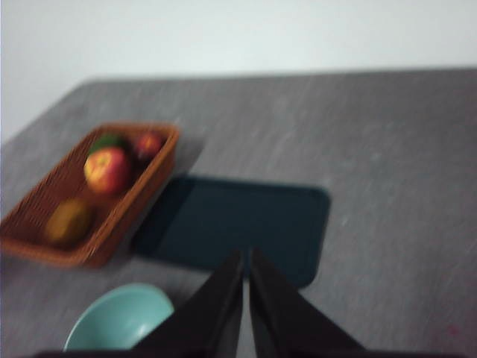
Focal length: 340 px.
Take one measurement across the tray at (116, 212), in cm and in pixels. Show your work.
Actual span ≈ 28.1 cm
Opposite edges: (36, 259), (164, 123)
Apparent span = sqrt((164 - 36)^2 + (259 - 123)^2) = 187 px
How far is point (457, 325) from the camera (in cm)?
33.2
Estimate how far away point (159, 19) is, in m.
0.78
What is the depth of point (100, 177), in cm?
52.2
